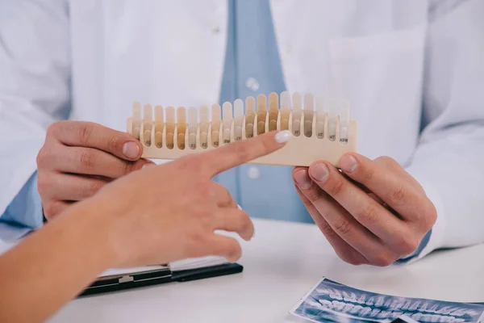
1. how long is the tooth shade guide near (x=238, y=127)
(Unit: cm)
19.5 centimetres.
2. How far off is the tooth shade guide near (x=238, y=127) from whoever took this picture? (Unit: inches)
26.8 inches.
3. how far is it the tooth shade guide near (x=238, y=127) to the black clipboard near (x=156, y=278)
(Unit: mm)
144 millimetres.
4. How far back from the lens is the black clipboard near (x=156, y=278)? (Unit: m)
0.672 metres.
